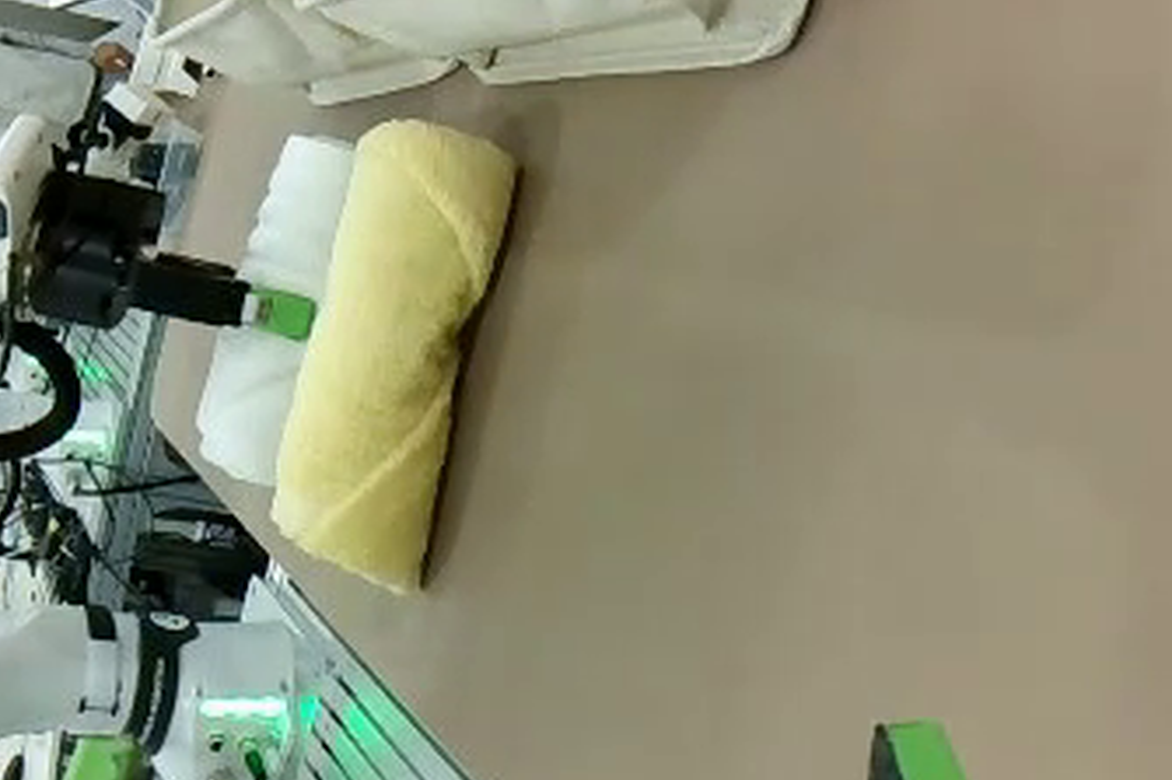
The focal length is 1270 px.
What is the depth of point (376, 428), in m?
0.589
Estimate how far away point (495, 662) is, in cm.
54.9
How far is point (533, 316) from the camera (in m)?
0.577
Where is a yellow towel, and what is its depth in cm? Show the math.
Position in the image: (428, 201)
Endpoints: (337, 565), (443, 127)
Span in pixels = sqrt((443 - 337)^2 + (565 - 127)^2) = 451 px
Physical span ≈ 21.2 cm
Depth = focal length * physical span / span in pixels = 1270 * 21.2 / 451 = 59.7 cm
